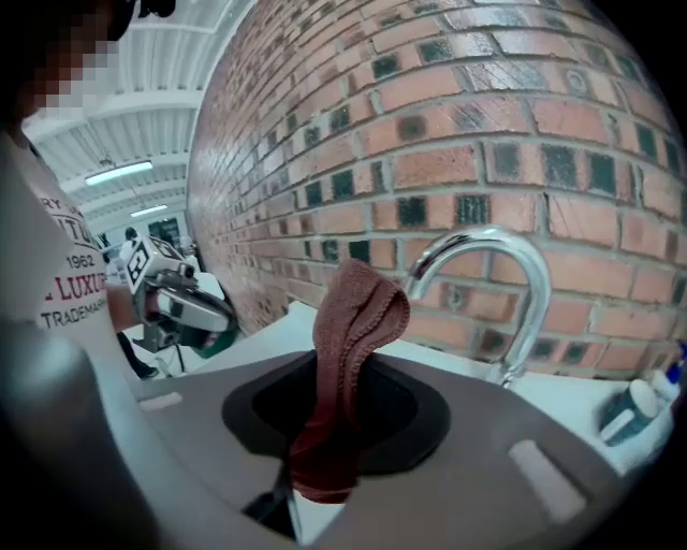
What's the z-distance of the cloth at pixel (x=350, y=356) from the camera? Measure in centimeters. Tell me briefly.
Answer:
Somewhere near 8.9 cm.
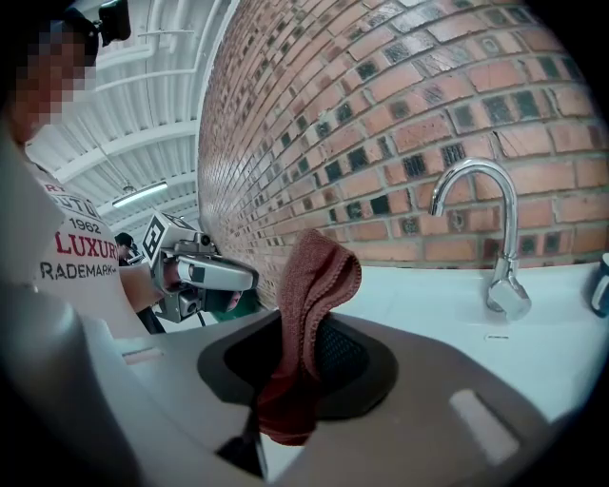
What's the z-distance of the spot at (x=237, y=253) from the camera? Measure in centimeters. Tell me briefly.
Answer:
Somewhere near 170.7 cm.
